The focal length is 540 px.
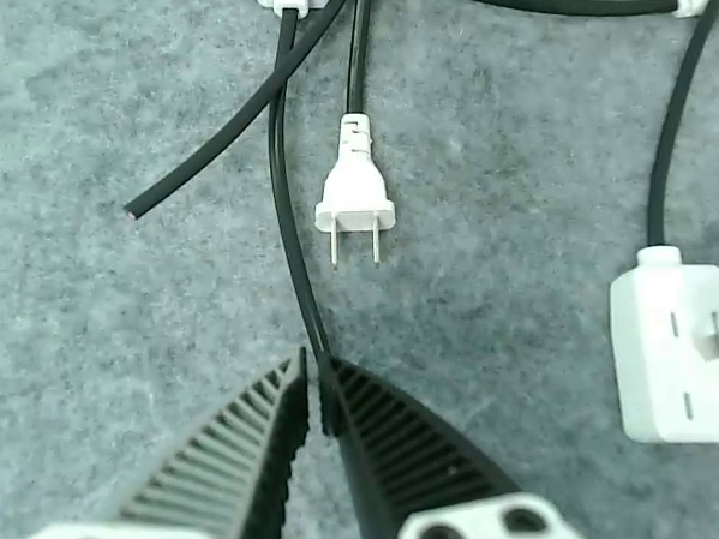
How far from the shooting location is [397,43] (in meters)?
0.168

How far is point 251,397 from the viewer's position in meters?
0.106

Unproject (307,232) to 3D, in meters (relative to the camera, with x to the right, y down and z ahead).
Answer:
(-0.015, -0.011, 0.161)

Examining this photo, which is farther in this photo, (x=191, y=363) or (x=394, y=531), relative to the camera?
(x=191, y=363)

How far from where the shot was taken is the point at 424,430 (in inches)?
3.88

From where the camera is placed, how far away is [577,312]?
6.16 inches

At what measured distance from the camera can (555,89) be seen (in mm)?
166

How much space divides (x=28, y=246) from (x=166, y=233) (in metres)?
0.041

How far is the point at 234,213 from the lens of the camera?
6.33 inches

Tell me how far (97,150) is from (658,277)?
0.163 meters

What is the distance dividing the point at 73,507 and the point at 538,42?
7.48 inches

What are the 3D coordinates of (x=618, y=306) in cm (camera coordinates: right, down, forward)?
(7.1, 1.0, 15.1)

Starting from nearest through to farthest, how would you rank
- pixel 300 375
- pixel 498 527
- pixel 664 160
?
pixel 498 527
pixel 300 375
pixel 664 160

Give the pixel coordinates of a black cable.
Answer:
(282, 184)

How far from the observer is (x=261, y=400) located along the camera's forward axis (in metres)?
0.104

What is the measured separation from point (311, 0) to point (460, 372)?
0.120 m

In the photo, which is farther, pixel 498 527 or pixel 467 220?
pixel 467 220

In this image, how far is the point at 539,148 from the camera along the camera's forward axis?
163 millimetres
